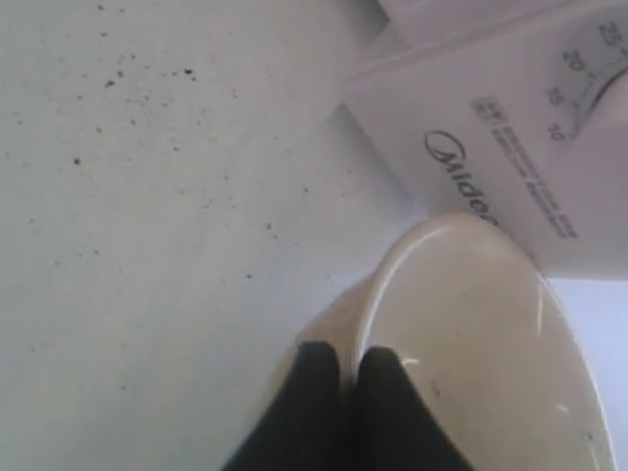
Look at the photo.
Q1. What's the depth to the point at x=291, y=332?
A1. ~20.7 centimeters

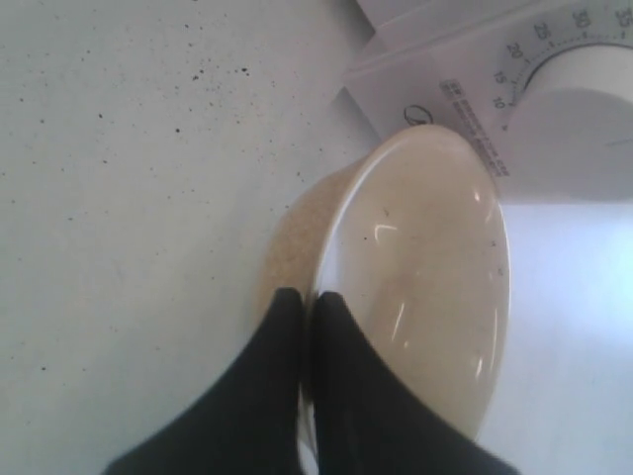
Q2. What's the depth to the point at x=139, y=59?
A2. ~17.7 centimeters

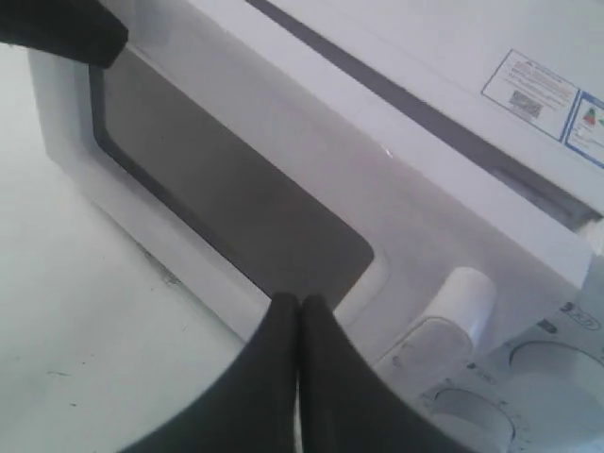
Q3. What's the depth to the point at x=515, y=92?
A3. ~22.8 centimeters

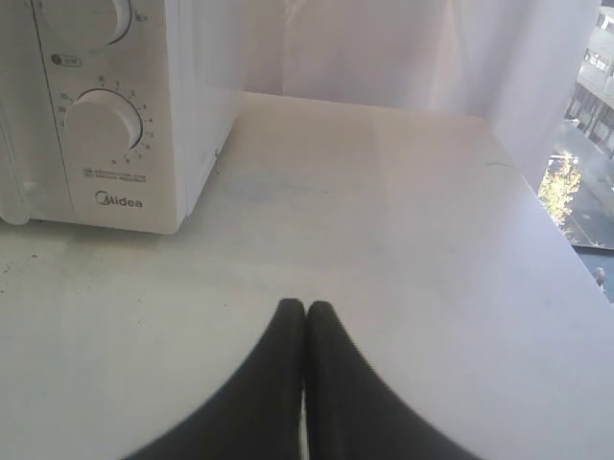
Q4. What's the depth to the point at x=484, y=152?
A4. ~61.3 centimeters

